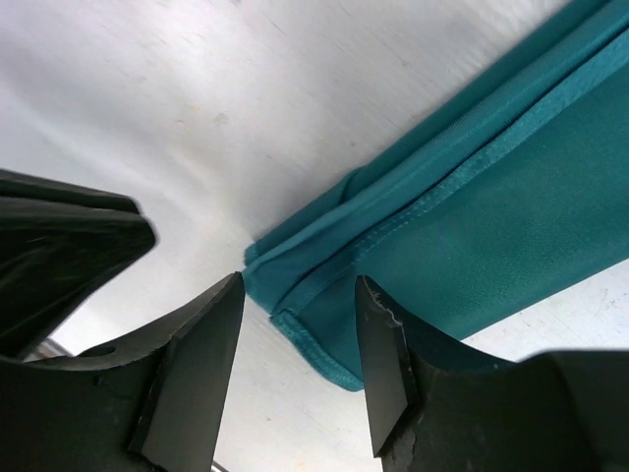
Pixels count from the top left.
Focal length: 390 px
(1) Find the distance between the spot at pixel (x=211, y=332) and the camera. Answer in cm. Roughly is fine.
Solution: 10 cm, roughly.
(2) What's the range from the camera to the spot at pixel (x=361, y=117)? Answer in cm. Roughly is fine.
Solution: I'd say 15 cm.
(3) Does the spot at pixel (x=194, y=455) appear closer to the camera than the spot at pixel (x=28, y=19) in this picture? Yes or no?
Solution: yes
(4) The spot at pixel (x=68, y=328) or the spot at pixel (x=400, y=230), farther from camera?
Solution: I'd go with the spot at pixel (x=68, y=328).
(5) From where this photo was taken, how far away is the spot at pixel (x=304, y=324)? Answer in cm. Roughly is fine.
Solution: Looks like 18 cm.
